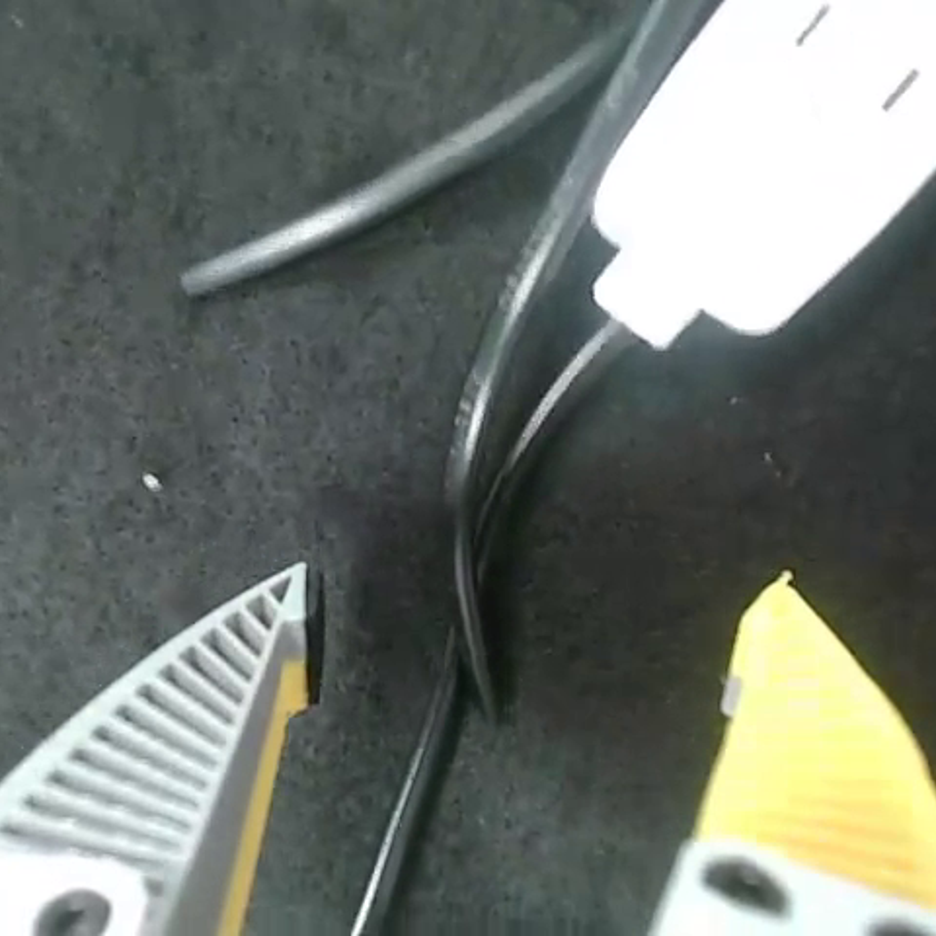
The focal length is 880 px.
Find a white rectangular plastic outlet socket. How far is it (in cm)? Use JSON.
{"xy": [800, 121], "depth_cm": 10.1}
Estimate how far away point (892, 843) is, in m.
0.078
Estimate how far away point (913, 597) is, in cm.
12.4
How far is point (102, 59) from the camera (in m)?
0.133
